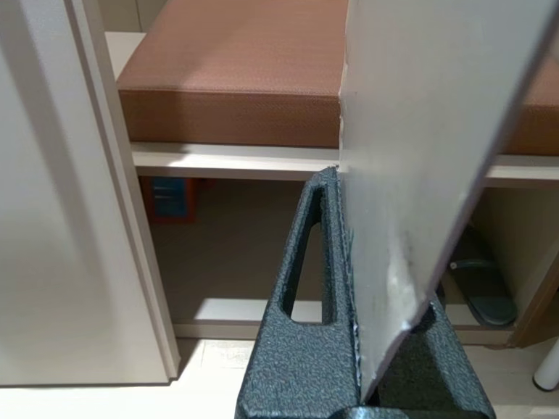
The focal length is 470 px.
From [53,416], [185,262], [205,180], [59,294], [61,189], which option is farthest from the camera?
[205,180]

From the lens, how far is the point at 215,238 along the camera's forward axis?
1040mm

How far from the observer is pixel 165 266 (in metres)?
0.984

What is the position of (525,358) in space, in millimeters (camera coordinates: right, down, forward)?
(474, 287, 882)

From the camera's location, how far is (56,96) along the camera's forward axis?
1.613 ft

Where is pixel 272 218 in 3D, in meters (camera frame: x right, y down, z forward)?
(-0.015, 0.021, 1.084)

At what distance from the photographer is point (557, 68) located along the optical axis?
2.278ft

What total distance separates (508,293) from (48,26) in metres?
0.846

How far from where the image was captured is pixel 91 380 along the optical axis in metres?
0.838

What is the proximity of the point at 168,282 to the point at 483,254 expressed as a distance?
0.643 m

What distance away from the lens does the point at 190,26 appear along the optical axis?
31.50 inches

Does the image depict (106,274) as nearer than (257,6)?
Yes

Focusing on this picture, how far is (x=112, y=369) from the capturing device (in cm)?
81.6

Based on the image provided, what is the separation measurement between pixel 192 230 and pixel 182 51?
0.445 metres

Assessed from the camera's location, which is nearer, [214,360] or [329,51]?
[329,51]

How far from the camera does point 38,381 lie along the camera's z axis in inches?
32.86

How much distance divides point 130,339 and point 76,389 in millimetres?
184
